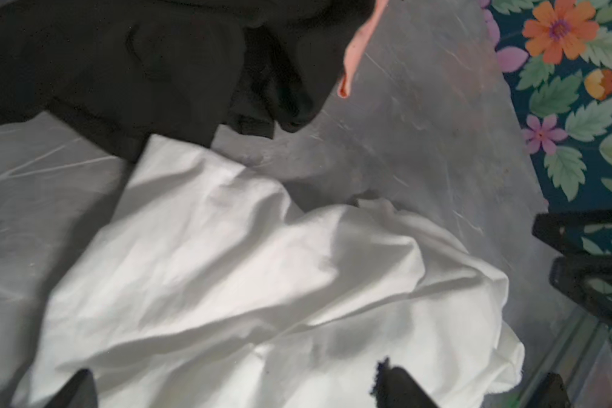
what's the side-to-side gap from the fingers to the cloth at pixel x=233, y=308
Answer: 0.5 centimeters left
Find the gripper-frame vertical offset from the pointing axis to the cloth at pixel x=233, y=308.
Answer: 7.7 centimeters down
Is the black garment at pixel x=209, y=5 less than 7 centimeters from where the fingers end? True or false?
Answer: false
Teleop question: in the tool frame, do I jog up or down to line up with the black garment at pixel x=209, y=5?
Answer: up
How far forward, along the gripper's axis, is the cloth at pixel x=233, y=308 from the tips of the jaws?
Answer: 10.1 centimeters
